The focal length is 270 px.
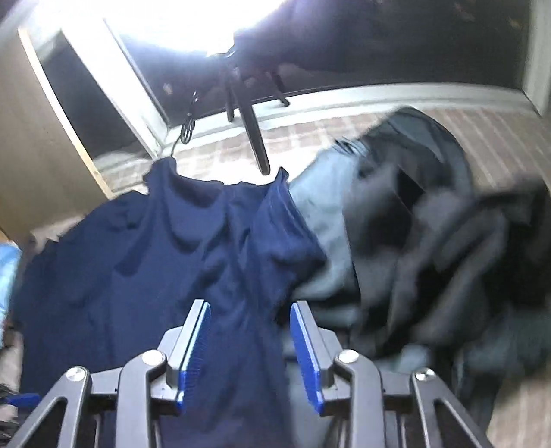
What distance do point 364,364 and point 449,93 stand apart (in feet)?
1.701

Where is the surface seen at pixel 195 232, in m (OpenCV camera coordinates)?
(-0.104, 0.010, 0.335)

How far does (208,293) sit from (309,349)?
8.78 inches

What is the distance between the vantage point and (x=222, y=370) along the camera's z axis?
0.748 ft

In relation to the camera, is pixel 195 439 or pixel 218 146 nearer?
pixel 195 439

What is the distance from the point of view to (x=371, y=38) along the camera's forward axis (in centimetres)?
33.1

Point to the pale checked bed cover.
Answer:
(508,136)

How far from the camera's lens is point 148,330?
270 millimetres

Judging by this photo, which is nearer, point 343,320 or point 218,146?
point 343,320

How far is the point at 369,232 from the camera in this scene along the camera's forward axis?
19.1 centimetres

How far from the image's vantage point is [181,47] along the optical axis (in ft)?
1.112

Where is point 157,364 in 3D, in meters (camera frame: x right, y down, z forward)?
(-0.035, 0.042, 0.065)

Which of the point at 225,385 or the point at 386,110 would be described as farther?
the point at 386,110

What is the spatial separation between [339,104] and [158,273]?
396 mm

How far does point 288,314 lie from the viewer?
0.217 metres

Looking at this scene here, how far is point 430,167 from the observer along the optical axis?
24.4cm

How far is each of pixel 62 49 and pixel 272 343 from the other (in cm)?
53.2

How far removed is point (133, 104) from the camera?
395 millimetres
